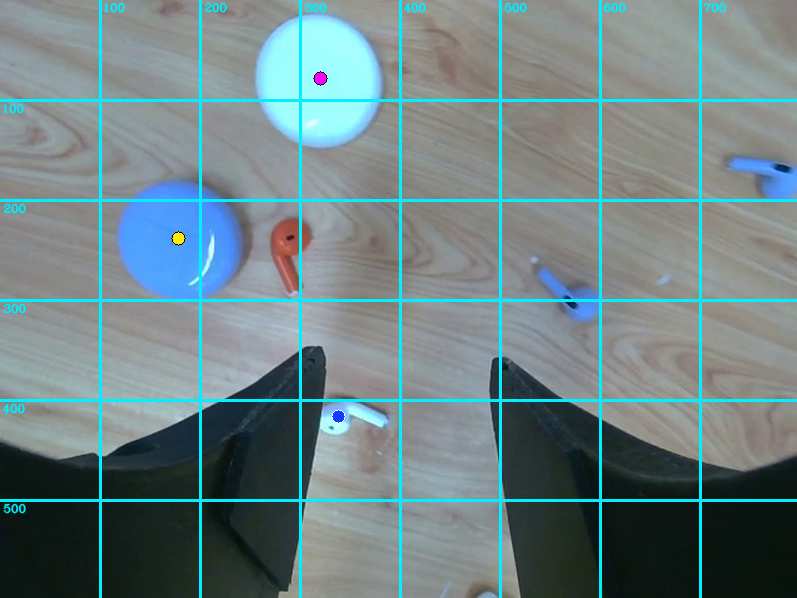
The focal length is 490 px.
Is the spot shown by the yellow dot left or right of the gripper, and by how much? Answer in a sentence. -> The left-right offset of the spot shown by the yellow dot with respect to the end effector is 9.2 centimetres to the left.
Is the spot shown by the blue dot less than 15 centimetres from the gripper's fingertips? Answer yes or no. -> yes
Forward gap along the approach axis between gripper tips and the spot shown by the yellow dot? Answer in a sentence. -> Along the tool axis, the spot shown by the yellow dot sits beyond the tool tip by 6.1 centimetres.
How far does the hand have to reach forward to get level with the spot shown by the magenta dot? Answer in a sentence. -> Along the tool axis, the spot shown by the magenta dot sits beyond the tool tip by 10.4 centimetres.
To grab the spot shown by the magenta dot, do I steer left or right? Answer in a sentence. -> To bring the tool in line with the spot shown by the magenta dot, nudge it left.
